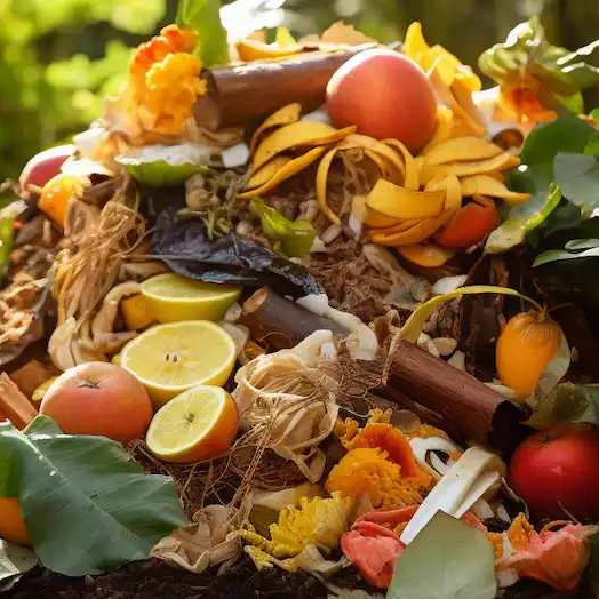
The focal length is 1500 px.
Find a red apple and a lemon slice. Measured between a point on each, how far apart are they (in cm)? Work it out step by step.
Red apple: pixel (569, 471), depth ≈ 86.3 cm
Lemon slice: pixel (180, 358), depth ≈ 94.3 cm
Offset across the image ≈ 23.8 cm
Depth offset = 94.3 - 86.3 = 8.0 cm
Total distance = √(offset across the image² + depth offset²) = √(23.8² + 8.0²) = 25.1 cm
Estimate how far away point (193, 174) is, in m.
1.028
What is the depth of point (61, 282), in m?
1.009
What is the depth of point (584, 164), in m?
0.984
